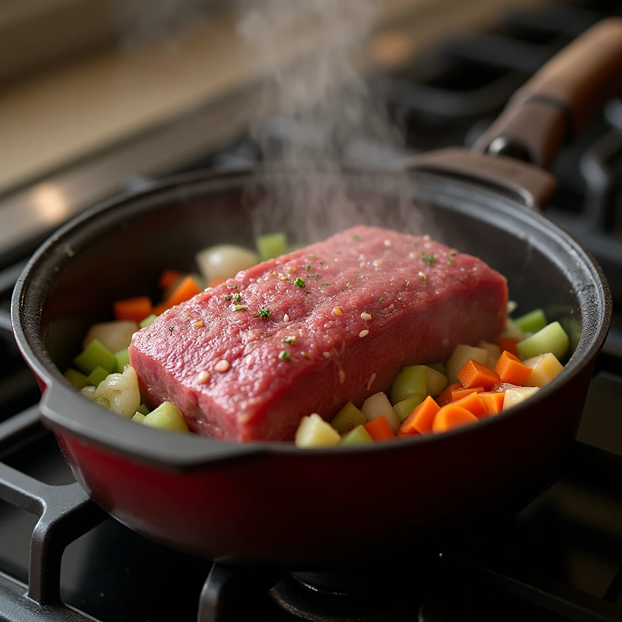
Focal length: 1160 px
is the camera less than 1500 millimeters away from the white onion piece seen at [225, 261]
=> Yep
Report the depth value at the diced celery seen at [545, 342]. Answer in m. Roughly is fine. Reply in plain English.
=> In this image, the depth of the diced celery seen at [545, 342] is roughly 0.57 meters.
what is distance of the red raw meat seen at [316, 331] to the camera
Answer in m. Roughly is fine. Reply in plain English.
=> The red raw meat seen at [316, 331] sits 0.52 meters from the camera.
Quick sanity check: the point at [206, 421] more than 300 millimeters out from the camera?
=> Yep
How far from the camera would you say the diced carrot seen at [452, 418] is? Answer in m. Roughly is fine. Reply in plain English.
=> The diced carrot seen at [452, 418] sits 0.50 meters from the camera.
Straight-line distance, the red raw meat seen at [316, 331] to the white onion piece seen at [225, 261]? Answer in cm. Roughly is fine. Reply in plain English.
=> As the crow flies, the red raw meat seen at [316, 331] to the white onion piece seen at [225, 261] is 14 centimeters.
